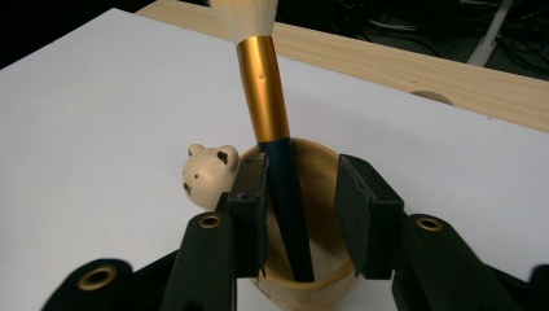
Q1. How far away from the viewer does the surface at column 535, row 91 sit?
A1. 26.4 cm from the camera.

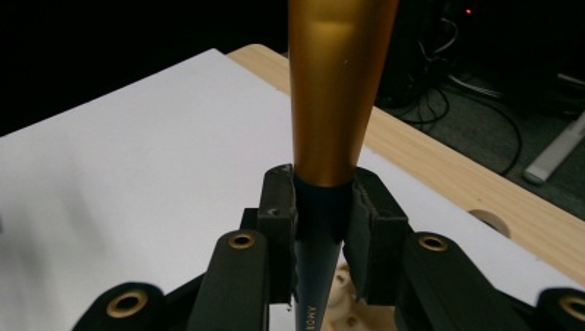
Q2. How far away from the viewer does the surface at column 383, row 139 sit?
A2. 45.5 cm from the camera.

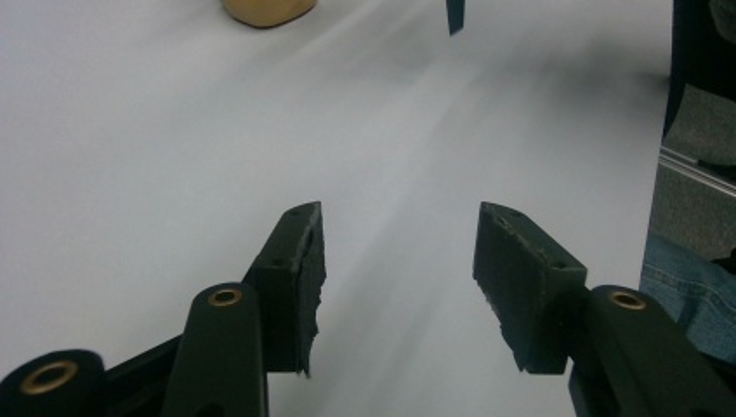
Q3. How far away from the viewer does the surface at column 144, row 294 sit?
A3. 17.8 cm from the camera.

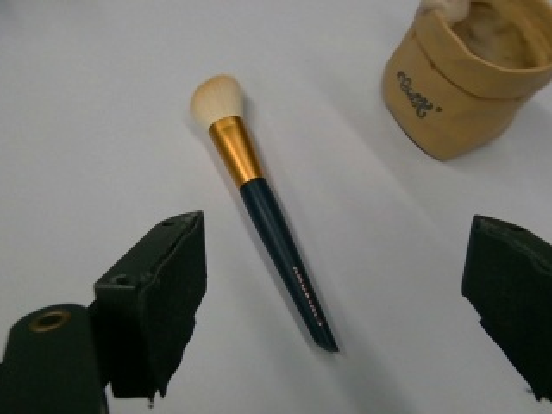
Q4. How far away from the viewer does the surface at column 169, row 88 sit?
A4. 26.1 cm from the camera.

